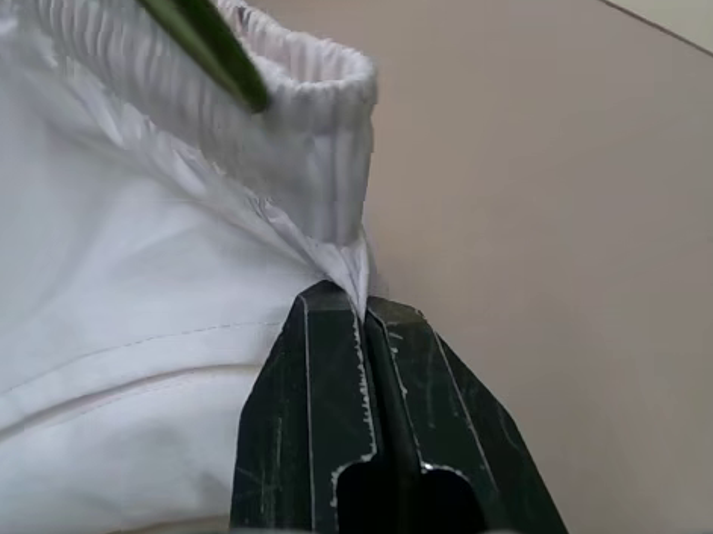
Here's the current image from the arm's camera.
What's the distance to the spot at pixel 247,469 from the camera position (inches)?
2.3
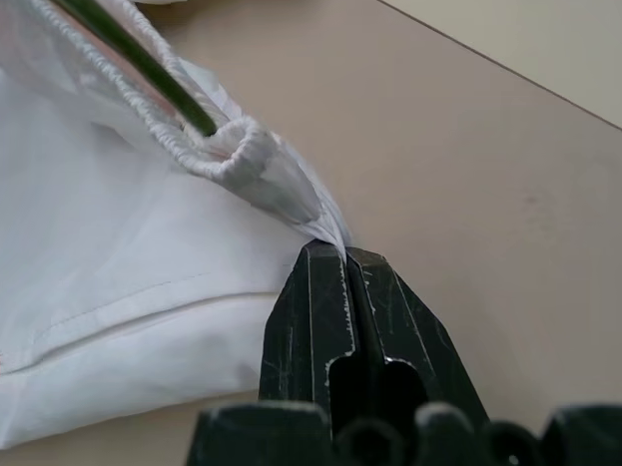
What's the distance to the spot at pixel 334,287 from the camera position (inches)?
2.7
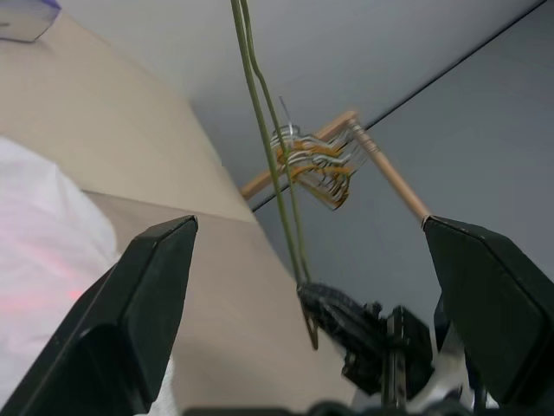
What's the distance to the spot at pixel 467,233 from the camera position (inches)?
3.2
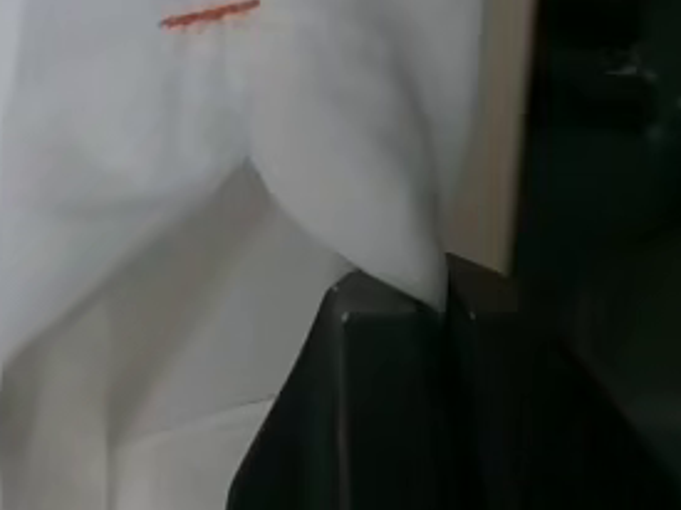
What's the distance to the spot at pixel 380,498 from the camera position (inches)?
2.5
